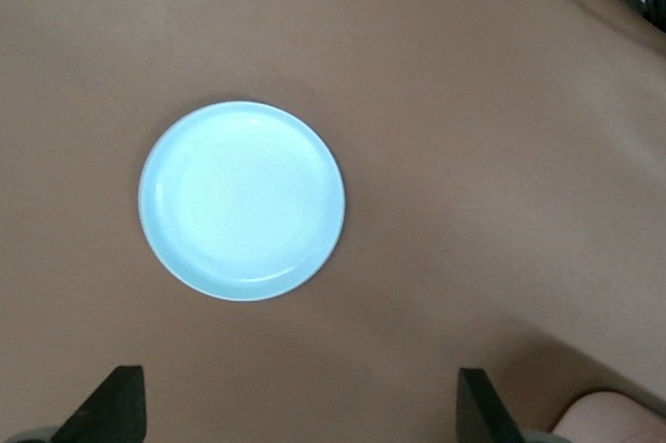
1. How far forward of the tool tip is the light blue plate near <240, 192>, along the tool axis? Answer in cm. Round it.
34 cm ahead.
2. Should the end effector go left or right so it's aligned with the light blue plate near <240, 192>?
That's left.
